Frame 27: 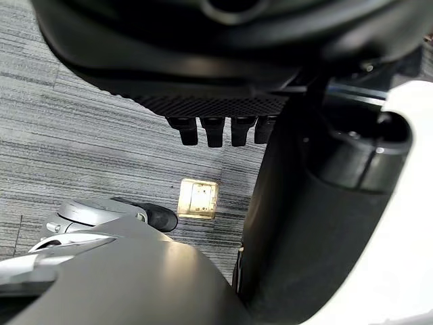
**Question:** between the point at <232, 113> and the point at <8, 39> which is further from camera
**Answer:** The point at <8, 39>.

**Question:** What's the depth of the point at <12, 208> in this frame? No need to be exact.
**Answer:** ~49 cm.

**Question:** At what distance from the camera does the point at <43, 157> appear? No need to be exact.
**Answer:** ~52 cm.

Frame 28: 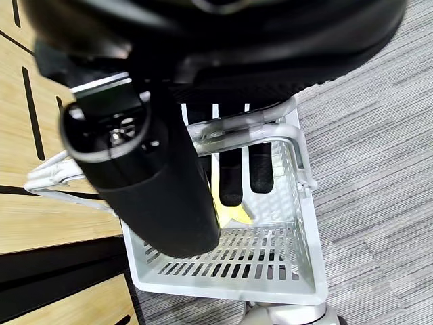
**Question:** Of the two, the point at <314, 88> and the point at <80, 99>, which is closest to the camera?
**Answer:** The point at <80, 99>.

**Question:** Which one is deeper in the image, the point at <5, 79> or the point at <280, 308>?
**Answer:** The point at <5, 79>.

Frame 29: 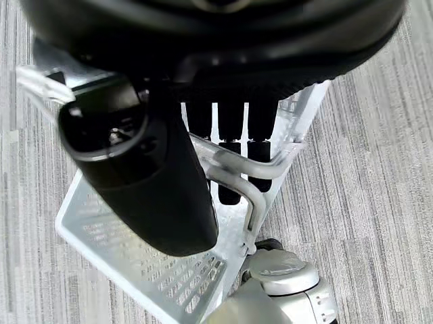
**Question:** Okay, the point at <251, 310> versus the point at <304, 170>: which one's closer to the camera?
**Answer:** The point at <251, 310>.

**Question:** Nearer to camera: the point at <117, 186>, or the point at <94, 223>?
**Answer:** The point at <117, 186>.

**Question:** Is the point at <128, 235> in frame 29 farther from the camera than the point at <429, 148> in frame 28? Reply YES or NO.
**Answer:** NO.

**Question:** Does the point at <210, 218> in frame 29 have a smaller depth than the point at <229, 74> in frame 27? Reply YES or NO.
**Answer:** NO.

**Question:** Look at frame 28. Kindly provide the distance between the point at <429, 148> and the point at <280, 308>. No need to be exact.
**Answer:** ~63 cm.

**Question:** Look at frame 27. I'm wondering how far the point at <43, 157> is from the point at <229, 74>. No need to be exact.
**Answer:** ~67 cm.

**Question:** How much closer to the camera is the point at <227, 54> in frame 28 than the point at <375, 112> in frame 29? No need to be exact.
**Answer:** 57 cm.

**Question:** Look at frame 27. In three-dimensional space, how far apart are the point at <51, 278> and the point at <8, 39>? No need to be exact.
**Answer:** ~79 cm.

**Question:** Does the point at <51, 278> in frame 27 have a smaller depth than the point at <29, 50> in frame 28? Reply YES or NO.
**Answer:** YES.

